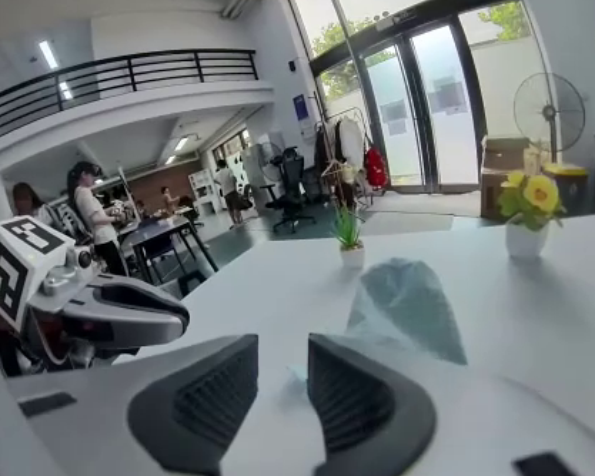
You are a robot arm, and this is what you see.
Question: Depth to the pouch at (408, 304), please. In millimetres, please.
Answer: 258mm

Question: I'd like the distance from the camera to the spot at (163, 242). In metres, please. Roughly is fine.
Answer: 2.29m

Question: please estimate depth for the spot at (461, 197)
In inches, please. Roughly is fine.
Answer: 100in

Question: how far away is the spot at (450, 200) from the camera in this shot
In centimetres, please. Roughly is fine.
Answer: 255cm

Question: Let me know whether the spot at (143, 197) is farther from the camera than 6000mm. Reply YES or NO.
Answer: NO

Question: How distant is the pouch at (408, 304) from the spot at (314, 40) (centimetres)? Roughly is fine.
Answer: 462cm

